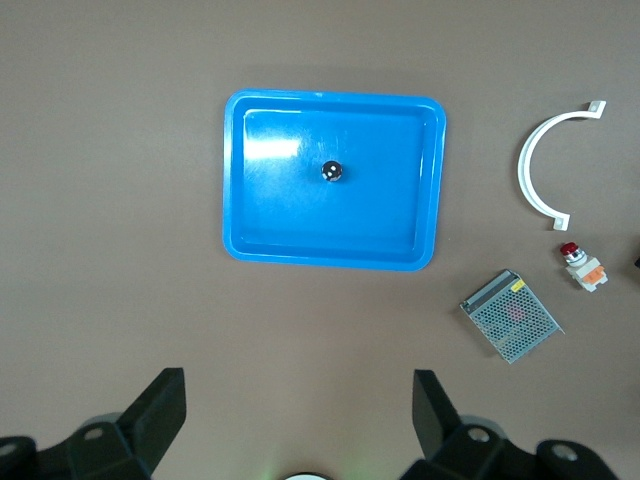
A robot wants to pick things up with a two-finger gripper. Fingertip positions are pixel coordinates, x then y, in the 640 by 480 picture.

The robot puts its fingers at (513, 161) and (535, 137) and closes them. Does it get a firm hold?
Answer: No

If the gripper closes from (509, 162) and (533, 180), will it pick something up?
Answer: Yes

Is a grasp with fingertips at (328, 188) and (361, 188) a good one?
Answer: No

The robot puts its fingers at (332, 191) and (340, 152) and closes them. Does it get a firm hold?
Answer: Yes

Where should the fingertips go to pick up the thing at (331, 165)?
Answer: [[319, 180], [346, 162]]

